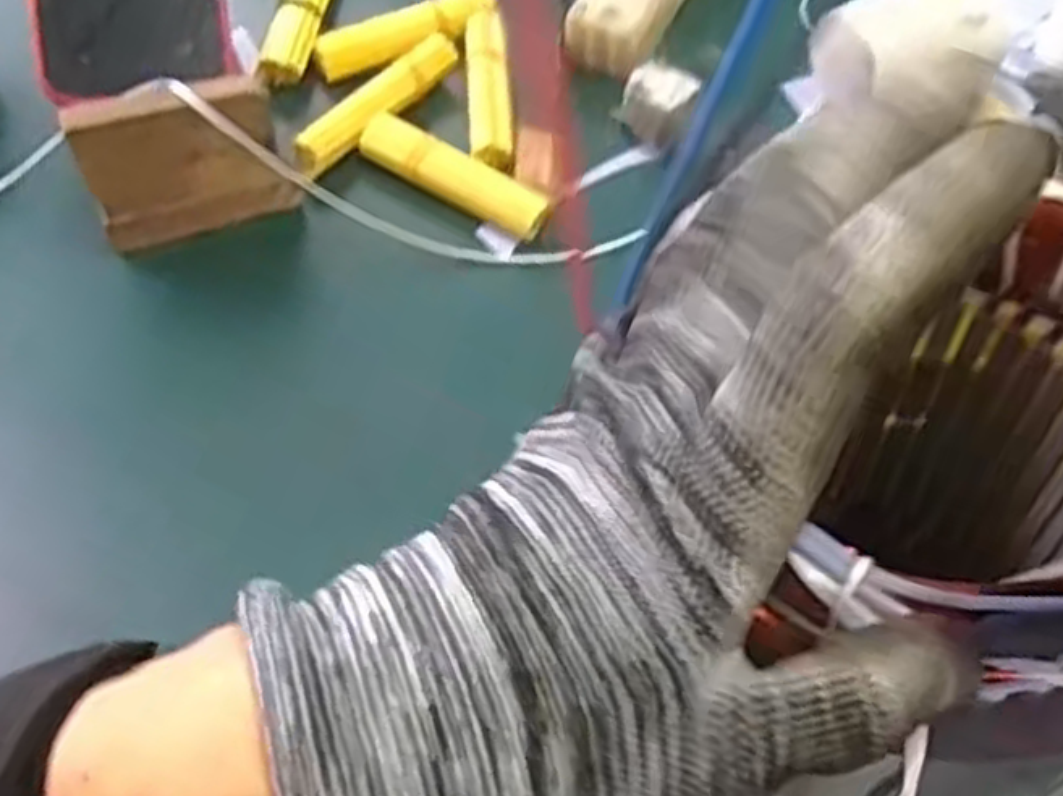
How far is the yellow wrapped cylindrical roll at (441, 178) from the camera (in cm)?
51.8
